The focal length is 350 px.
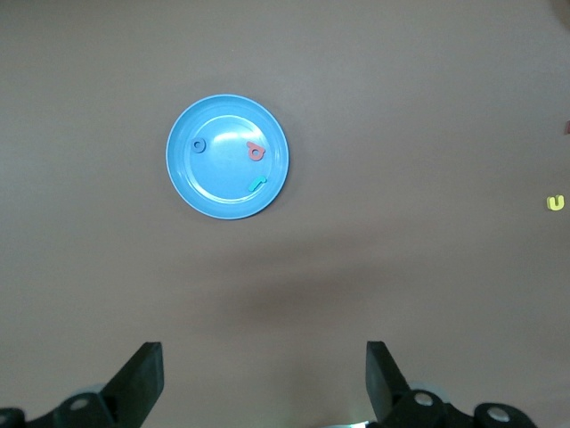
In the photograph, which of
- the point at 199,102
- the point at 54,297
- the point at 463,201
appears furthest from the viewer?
the point at 54,297

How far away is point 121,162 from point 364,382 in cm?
58.7

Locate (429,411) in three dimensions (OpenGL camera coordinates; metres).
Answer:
(0.041, -0.055, -0.098)

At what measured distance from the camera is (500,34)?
54.0 centimetres

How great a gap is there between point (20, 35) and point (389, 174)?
2.090 ft

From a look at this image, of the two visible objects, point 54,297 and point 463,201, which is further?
point 54,297

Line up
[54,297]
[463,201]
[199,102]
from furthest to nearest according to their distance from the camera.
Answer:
[54,297] > [463,201] > [199,102]

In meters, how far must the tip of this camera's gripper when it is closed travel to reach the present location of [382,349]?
0.056

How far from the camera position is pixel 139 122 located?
0.570 meters

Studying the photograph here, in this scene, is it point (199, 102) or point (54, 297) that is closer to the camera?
point (199, 102)

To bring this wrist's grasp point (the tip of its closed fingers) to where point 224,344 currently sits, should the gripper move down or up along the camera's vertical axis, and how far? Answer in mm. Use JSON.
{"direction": "down", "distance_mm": 170}

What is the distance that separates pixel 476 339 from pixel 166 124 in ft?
2.184

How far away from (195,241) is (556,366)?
2.284 feet

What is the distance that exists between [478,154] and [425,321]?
11.97 inches

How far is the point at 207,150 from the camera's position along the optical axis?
1.869ft

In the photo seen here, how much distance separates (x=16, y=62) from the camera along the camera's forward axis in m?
0.556

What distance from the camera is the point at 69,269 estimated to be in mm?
613

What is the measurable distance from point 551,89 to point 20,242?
93.7 cm

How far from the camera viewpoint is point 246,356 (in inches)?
25.01

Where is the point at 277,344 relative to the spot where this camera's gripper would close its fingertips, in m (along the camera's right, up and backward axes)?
(-0.009, -0.169, -0.467)

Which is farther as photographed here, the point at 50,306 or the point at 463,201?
the point at 50,306

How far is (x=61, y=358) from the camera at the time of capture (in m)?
0.642

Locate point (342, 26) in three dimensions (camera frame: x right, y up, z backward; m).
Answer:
(0.086, 0.302, -0.541)

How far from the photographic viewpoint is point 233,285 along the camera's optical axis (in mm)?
614

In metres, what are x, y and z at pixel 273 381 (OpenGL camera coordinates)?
(-0.026, -0.305, -0.643)

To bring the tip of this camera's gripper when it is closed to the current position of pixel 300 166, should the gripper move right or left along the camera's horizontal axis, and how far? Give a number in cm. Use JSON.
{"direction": "right", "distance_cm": 3.2}

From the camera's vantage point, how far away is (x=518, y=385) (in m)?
0.639
